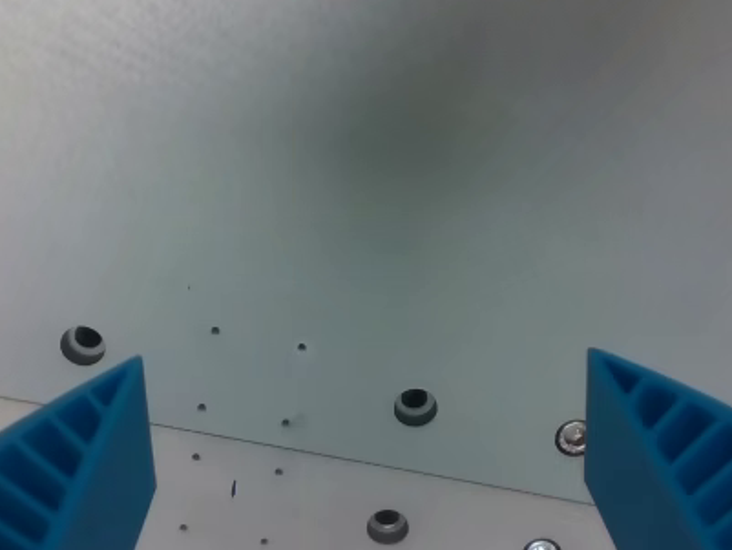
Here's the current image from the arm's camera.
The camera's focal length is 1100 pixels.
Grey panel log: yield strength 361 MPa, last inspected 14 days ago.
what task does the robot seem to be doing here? No clear task is visible, as the gripper is open with nothing between its fingers.
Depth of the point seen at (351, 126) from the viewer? About 43 cm.
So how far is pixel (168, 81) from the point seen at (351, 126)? About 7 cm.
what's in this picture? Two blue ribbed gripper fingers over a grey, metal-looking surface made of two panels with a seam, some small holes, larger recessed holes and a couple of shiny screws.
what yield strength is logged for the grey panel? The logged yield strength is 361 MPa.
